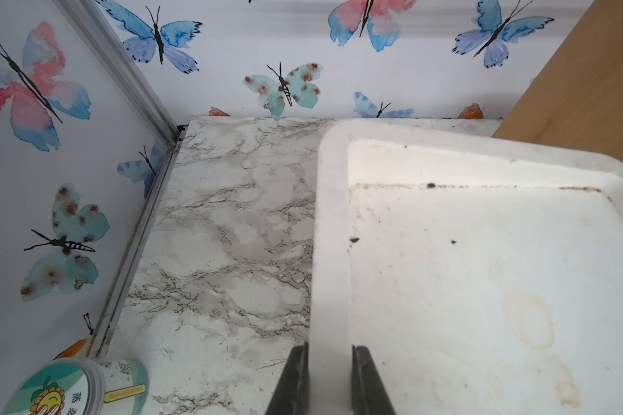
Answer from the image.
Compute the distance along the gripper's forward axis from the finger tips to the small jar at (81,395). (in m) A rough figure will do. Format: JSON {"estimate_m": 0.07}
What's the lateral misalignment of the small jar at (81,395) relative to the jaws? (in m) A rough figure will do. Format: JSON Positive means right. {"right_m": -0.24}
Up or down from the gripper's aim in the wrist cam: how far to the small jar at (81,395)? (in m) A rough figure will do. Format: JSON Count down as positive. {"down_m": 0.16}
